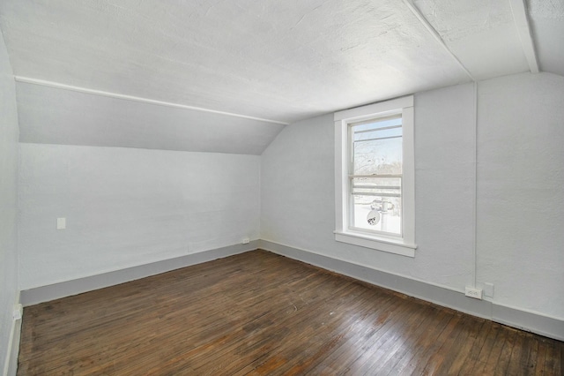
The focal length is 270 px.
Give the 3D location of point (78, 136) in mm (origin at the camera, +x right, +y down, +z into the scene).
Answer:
(-2350, -597, 3074)

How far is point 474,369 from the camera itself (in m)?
1.93

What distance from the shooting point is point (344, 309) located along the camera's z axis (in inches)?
110

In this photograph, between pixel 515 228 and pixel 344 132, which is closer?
pixel 515 228

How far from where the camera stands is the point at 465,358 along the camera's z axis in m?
2.04

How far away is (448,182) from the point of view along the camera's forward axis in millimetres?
2793

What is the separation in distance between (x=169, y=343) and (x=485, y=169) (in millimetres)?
3307

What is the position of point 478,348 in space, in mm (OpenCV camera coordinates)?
(1598, 1298, 2156)

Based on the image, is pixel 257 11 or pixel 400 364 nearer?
pixel 257 11

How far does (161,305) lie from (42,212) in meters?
1.72

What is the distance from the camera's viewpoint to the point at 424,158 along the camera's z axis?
2.97 m

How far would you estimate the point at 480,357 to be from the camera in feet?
6.73

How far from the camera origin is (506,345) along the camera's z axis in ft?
7.16

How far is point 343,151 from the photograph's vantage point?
12.3 feet

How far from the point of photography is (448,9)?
146cm

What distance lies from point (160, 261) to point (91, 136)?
191 centimetres

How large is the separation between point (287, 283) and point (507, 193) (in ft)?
8.36

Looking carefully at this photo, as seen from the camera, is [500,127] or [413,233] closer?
[500,127]

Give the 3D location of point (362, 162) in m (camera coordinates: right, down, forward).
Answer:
(1.11, -0.35, 3.67)

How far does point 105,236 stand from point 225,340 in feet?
7.30

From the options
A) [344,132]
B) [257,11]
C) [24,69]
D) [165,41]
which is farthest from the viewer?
[344,132]

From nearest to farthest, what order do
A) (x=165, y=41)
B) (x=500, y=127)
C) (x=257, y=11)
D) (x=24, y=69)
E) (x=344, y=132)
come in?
1. (x=257, y=11)
2. (x=165, y=41)
3. (x=24, y=69)
4. (x=500, y=127)
5. (x=344, y=132)

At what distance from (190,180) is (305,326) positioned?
9.23ft
